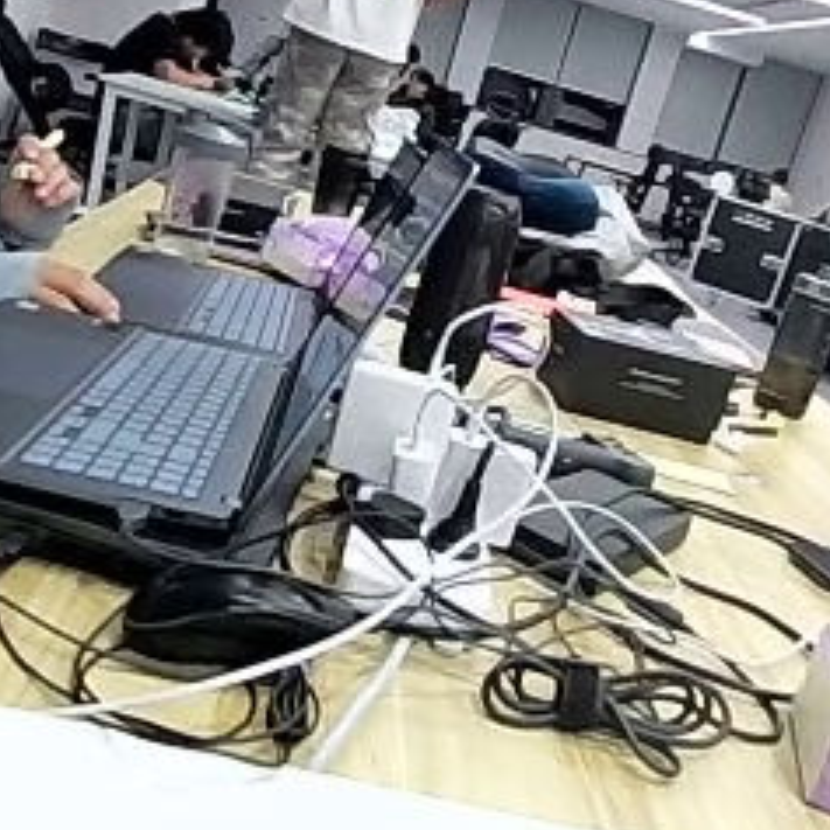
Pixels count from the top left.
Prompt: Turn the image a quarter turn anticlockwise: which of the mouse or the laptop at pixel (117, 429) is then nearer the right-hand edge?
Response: the mouse

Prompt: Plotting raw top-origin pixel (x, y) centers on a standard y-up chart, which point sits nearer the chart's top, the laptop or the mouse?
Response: the mouse

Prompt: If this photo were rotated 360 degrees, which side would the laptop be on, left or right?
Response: left

